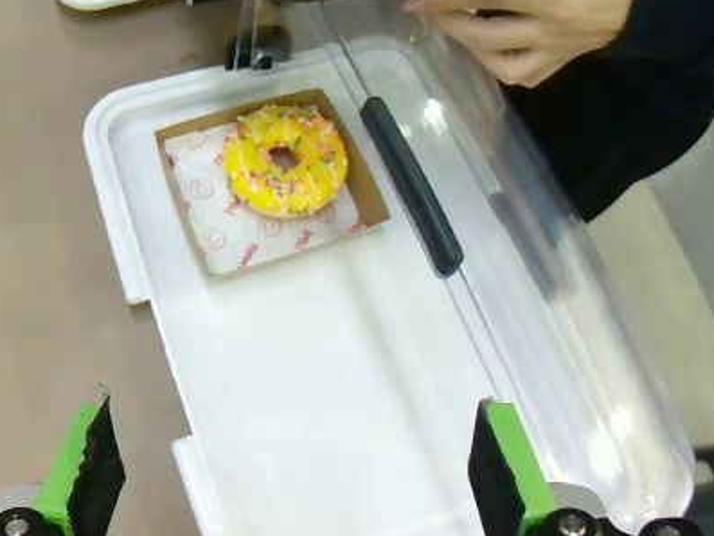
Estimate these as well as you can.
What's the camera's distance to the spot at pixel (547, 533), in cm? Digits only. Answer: 9.5
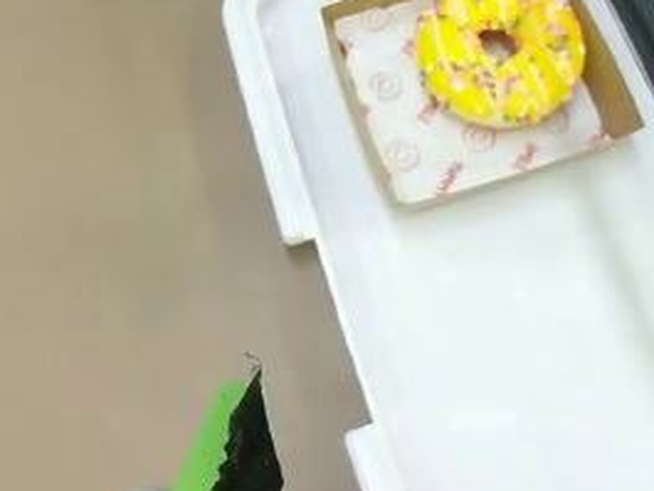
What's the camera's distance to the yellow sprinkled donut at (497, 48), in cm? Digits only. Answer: 47.3
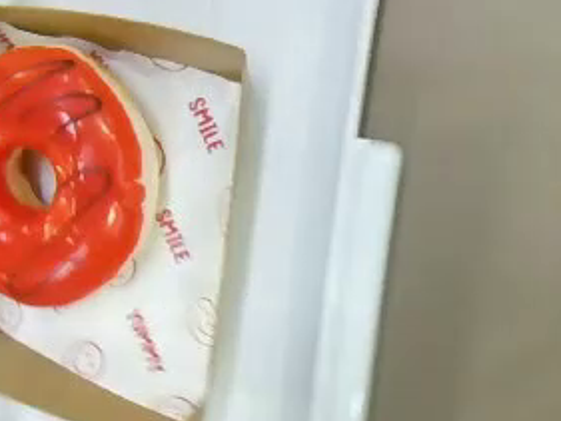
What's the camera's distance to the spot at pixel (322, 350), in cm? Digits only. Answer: 24.4
